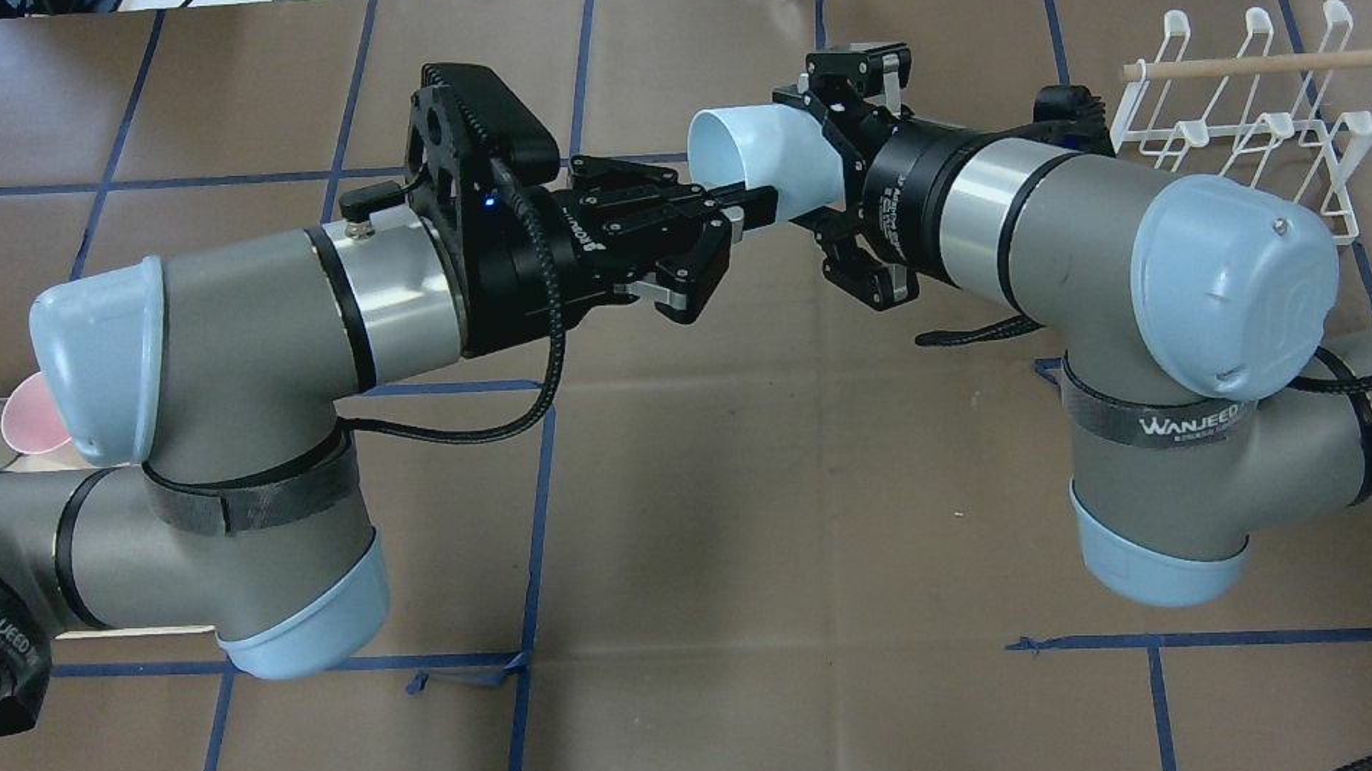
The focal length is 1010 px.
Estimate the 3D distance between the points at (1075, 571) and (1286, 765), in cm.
20.0
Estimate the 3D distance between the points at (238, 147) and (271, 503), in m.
0.763
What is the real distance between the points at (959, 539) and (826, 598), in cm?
11.8
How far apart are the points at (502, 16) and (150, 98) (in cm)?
37.4
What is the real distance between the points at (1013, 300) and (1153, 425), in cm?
8.0
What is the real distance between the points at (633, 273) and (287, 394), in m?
0.158
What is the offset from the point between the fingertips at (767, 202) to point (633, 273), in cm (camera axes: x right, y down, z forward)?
-6.1, 4.8, -7.9
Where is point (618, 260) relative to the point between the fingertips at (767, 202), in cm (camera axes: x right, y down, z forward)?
-6.8, 4.2, -7.7
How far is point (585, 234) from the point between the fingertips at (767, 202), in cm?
11.2
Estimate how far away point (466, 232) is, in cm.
42.5
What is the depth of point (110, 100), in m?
1.069
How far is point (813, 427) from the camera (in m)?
0.864
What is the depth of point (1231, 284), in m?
0.344
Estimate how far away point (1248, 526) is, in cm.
43.5
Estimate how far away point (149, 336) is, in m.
0.380
